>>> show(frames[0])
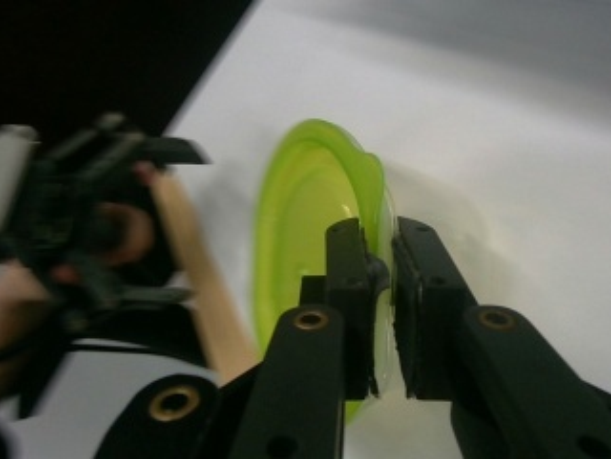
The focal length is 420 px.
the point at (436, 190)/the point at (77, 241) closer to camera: The point at (436, 190)
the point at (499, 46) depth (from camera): 8 in
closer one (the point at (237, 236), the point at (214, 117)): The point at (237, 236)
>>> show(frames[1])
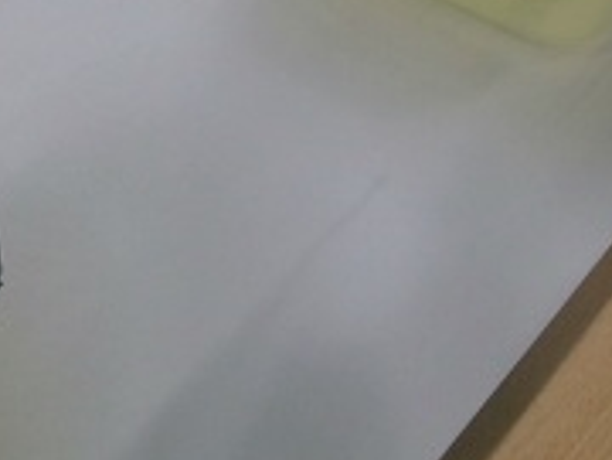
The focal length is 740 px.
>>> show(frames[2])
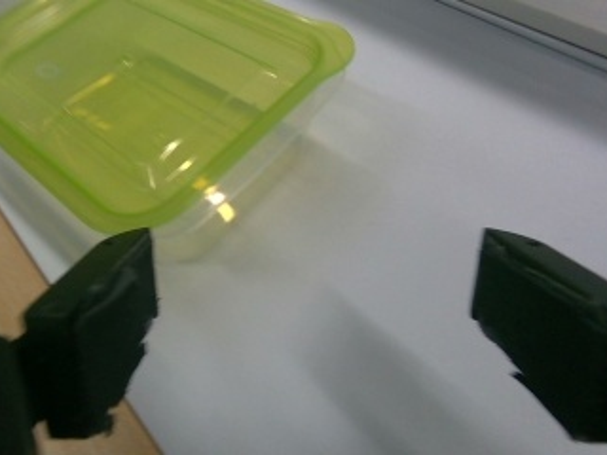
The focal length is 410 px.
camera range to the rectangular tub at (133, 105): 8 in
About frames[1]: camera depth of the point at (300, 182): 6 in
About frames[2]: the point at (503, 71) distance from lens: 8 in
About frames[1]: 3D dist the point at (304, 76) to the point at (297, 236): 2 in
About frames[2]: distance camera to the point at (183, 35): 9 in
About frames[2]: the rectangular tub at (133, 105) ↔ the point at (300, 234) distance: 5 in
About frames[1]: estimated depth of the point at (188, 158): 7 in
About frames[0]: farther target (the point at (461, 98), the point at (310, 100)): The point at (310, 100)
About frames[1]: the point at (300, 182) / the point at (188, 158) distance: 1 in
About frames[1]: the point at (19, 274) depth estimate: 6 in
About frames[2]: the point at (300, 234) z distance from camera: 7 in
